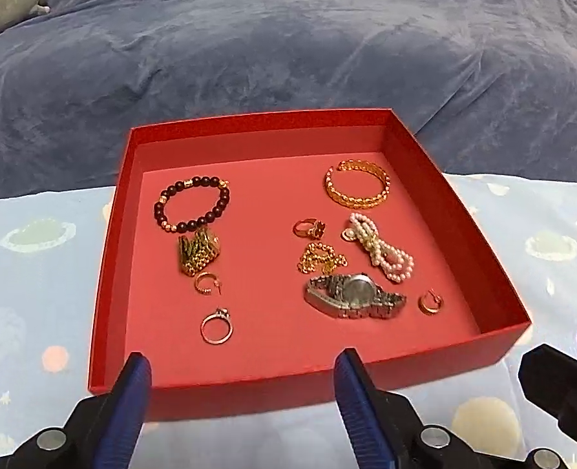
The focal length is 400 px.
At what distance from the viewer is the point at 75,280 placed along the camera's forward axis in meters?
0.263

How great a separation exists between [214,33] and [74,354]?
65.7 centimetres

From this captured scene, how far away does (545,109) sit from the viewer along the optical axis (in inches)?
30.27

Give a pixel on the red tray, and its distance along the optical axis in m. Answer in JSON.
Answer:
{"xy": [126, 241], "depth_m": 0.268}

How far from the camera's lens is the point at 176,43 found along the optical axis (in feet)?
2.239

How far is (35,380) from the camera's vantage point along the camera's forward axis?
0.204m

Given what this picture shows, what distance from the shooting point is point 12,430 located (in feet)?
0.583

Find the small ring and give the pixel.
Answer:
(217, 328)

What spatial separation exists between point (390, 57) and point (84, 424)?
787 millimetres

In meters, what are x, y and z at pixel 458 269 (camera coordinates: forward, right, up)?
(0.274, 0.125, -0.024)

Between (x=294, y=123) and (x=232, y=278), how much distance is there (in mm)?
158

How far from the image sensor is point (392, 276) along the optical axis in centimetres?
27.3

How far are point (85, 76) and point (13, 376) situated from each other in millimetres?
657

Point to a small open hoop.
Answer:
[208, 285]

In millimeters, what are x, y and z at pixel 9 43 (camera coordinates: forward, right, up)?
(692, -634, 468)

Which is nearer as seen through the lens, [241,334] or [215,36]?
[241,334]

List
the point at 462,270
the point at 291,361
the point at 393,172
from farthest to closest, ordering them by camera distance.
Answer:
the point at 393,172 > the point at 462,270 > the point at 291,361

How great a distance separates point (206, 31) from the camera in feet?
2.267

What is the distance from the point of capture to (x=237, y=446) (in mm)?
191

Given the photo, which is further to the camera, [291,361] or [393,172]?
[393,172]
